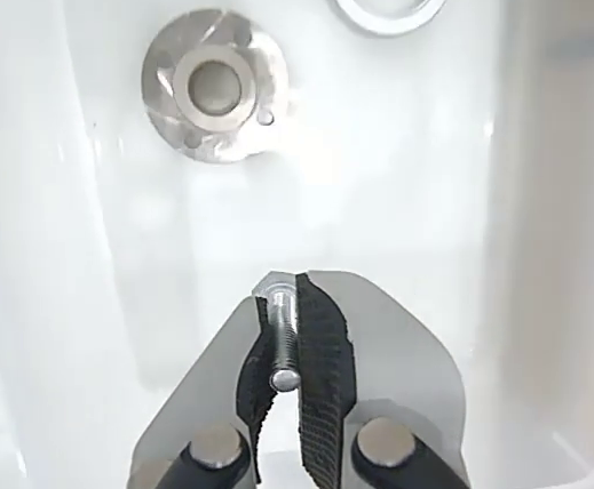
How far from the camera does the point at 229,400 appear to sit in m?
0.097

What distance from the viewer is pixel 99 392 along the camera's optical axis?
25.8 centimetres

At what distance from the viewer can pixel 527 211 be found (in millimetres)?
234

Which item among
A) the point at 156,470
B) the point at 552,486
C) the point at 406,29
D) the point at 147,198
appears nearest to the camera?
the point at 156,470

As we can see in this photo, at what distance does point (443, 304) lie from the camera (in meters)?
0.261

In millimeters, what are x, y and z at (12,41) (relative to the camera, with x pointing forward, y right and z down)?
(218, -106, -75)

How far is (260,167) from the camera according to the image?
23.8 cm

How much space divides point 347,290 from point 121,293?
0.158 metres

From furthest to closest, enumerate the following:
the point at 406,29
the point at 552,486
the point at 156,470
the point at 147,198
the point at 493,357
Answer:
the point at 493,357 > the point at 147,198 > the point at 406,29 > the point at 552,486 > the point at 156,470

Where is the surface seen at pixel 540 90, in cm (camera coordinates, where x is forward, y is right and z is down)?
(21.9, 9.5, -6.1)

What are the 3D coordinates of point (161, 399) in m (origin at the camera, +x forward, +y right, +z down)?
(0.262, -0.067, 0.074)

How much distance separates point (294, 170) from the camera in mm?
239

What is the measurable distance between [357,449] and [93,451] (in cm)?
22.4

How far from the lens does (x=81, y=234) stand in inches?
9.38

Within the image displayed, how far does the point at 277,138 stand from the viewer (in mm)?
233

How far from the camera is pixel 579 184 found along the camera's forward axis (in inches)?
7.48

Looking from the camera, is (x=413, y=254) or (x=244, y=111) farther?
(x=413, y=254)

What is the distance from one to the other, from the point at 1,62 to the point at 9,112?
0.059 feet

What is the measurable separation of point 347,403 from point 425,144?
16.7 centimetres

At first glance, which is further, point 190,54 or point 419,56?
point 419,56

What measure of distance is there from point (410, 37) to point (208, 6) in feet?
0.260

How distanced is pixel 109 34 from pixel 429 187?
141mm
